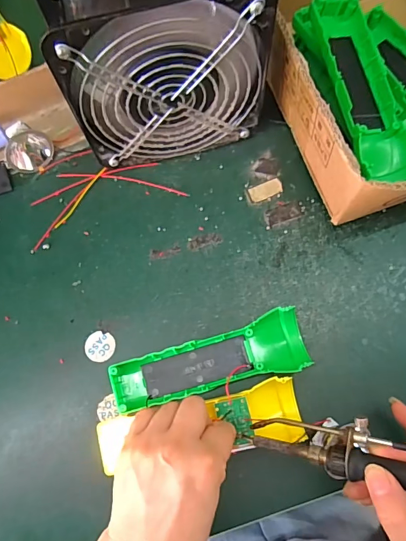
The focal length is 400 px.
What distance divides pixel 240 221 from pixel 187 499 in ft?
0.79

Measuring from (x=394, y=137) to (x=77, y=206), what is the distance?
0.913ft

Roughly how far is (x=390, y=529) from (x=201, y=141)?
1.067 ft

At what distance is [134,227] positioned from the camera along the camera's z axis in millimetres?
379

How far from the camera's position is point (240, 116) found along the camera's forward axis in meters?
0.36

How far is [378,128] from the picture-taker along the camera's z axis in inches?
13.49

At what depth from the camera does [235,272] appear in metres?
0.36

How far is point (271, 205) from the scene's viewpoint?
0.38 meters

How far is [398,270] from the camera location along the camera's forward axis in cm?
35.1

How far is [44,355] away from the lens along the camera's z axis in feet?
1.14

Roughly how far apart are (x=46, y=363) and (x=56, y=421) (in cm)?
5.2

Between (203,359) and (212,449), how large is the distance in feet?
0.36

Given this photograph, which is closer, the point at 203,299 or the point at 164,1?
the point at 164,1

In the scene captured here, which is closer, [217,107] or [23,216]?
[217,107]

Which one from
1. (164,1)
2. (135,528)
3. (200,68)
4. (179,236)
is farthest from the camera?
(179,236)

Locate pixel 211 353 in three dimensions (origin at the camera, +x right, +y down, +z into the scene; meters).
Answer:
(0.007, 0.070, 0.330)

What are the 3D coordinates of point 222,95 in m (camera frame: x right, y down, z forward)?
(0.015, -0.133, 0.328)

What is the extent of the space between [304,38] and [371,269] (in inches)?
8.10

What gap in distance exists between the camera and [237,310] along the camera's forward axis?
1.148 feet

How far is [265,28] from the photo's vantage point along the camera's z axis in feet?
0.94

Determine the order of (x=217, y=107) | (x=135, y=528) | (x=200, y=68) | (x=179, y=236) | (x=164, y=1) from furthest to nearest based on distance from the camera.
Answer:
(x=179, y=236) → (x=217, y=107) → (x=200, y=68) → (x=164, y=1) → (x=135, y=528)

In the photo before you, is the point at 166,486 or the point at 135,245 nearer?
the point at 166,486

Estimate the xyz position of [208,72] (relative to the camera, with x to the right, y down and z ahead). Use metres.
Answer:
(0.004, -0.138, 0.302)
